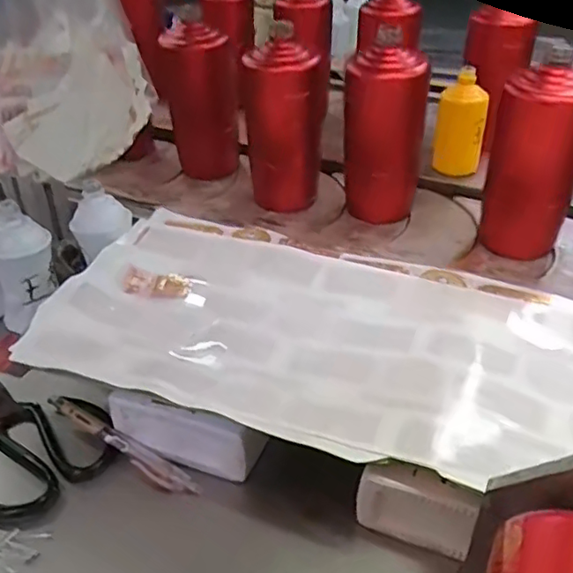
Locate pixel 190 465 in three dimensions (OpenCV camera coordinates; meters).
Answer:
(-0.066, 0.124, 0.421)

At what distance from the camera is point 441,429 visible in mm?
378

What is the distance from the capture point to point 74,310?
0.483 m

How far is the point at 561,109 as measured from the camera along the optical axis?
0.522 meters

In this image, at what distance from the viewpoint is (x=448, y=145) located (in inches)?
27.91

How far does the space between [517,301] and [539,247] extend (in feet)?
0.457

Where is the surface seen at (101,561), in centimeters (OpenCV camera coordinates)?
(-11.6, 17.3, 38.4)

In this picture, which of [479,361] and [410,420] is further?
[479,361]

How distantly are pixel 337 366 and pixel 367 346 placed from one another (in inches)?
1.16

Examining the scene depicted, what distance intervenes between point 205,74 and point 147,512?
479 mm

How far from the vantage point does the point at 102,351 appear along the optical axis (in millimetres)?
449

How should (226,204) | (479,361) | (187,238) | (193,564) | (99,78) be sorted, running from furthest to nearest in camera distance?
(226,204)
(187,238)
(99,78)
(479,361)
(193,564)

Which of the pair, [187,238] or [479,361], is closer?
[479,361]

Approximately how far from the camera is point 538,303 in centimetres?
49.0

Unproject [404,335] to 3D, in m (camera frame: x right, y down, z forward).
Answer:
(0.087, 0.036, 0.451)

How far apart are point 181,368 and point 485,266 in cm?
31.9

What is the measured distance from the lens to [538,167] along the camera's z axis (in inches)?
21.64

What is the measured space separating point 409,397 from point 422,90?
338mm

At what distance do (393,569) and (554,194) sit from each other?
37.2cm

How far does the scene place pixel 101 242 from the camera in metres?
0.563

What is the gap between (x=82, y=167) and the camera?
0.547m

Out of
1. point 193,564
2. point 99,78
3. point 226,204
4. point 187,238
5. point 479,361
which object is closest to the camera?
point 193,564

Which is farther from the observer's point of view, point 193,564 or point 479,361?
point 479,361
